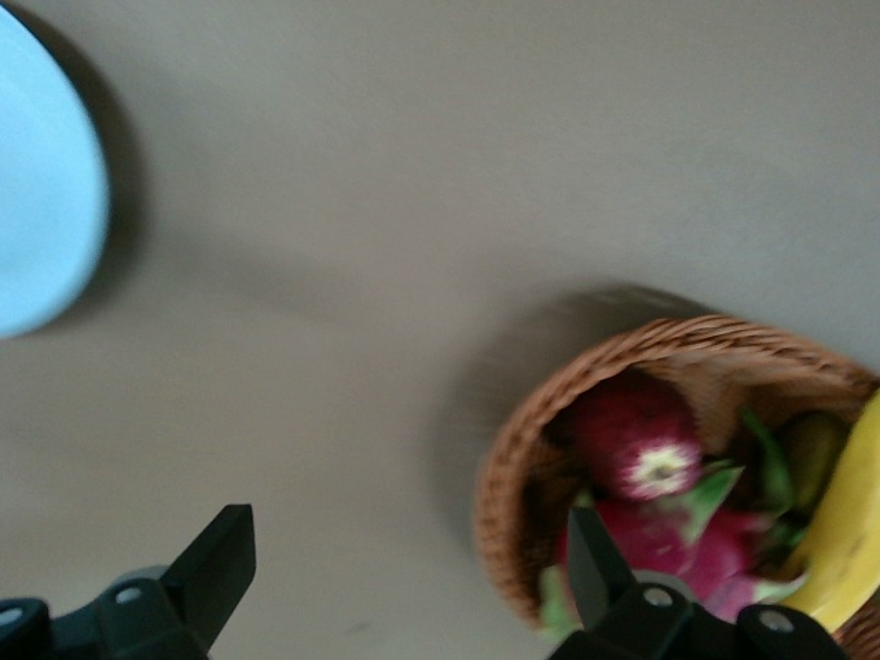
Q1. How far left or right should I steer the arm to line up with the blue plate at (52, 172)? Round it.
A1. 21 cm left

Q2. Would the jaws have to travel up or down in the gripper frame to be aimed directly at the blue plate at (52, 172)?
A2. Up

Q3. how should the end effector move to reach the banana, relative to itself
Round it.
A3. 22 cm right; 6 cm down; 11 cm forward

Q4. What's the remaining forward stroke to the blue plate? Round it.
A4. Around 15 cm

